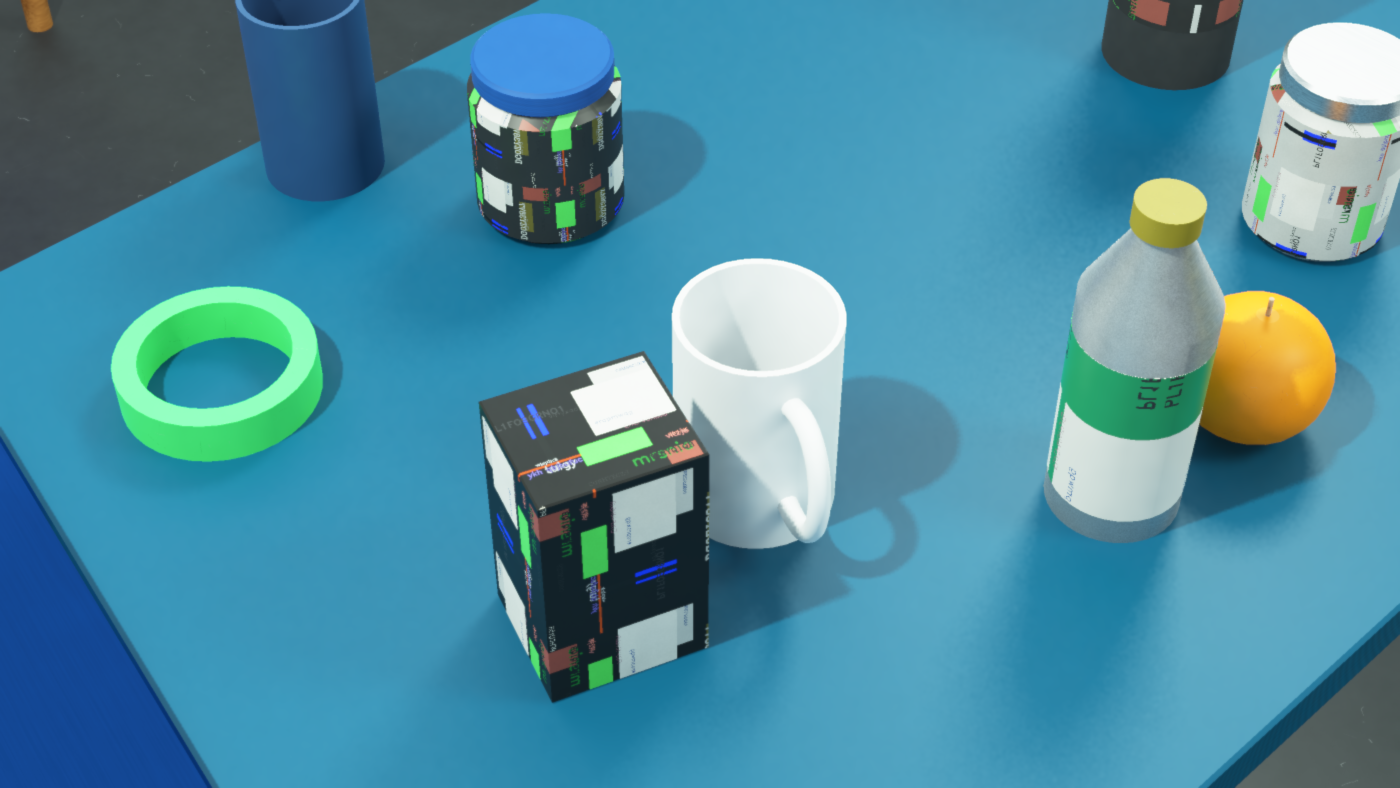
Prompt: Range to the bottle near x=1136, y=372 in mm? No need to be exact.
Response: 914

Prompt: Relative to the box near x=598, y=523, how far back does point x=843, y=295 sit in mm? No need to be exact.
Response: 255

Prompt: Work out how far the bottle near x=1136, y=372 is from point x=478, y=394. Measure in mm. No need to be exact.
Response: 331

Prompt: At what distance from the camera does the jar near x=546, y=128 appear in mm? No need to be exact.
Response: 1080

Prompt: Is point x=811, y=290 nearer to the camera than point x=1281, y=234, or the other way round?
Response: point x=811, y=290

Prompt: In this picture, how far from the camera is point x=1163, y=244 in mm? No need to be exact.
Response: 885

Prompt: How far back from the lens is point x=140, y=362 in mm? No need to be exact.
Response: 1050

